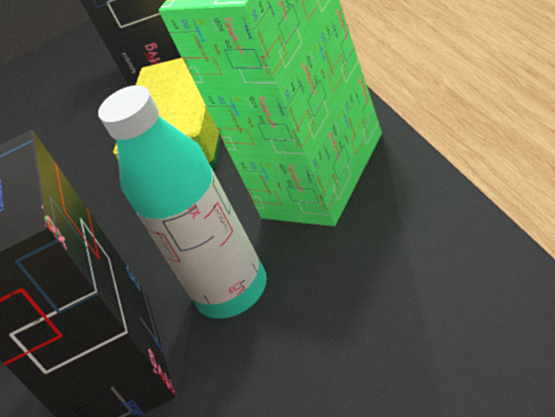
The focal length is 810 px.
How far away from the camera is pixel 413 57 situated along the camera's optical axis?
2.12 m

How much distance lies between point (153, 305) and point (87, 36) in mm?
432

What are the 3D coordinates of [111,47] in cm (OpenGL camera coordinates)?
(-15.4, 14.9, -75.2)

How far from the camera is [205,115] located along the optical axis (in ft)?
2.10

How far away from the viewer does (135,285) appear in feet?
1.77

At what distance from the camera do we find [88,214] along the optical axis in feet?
1.65

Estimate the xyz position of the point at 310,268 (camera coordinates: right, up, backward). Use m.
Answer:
(0.021, -0.039, -0.533)

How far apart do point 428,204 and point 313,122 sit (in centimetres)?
9.6

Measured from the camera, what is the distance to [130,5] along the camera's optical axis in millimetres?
725

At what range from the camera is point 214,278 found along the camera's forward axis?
50.1cm

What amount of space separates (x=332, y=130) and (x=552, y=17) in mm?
1691

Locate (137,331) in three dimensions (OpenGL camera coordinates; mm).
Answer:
(-82, -72, -476)

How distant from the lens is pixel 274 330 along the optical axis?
506 mm

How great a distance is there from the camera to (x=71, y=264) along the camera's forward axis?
411 mm

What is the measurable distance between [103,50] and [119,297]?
0.44 meters

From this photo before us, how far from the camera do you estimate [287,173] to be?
530mm
